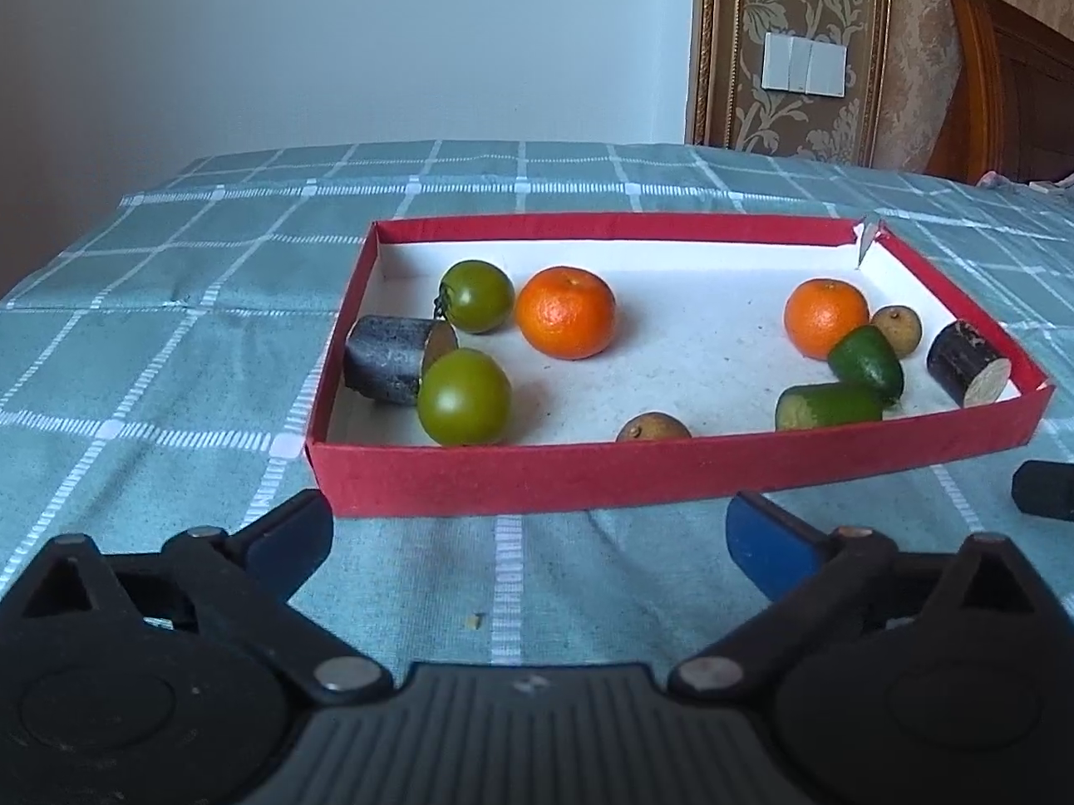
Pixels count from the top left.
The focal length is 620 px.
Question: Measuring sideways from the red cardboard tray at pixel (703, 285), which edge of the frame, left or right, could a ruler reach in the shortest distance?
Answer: right

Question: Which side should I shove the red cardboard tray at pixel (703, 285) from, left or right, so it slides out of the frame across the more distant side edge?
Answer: right

